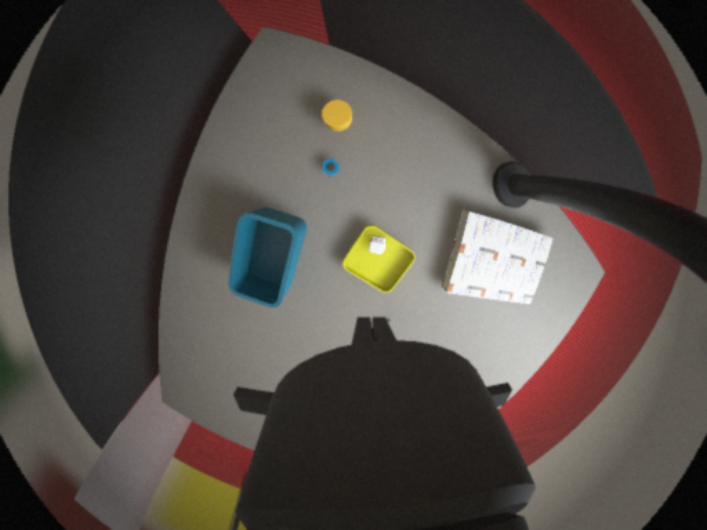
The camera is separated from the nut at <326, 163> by 371 millimeters.
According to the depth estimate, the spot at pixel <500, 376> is 555 millimeters from the camera.
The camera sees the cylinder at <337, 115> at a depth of 327 millimeters.
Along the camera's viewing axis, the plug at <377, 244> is 417 millimeters out.
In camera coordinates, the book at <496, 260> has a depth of 408 millimeters.
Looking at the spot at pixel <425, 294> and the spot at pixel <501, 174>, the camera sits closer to the spot at pixel <501, 174>.
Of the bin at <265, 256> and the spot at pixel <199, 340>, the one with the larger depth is the spot at pixel <199, 340>.
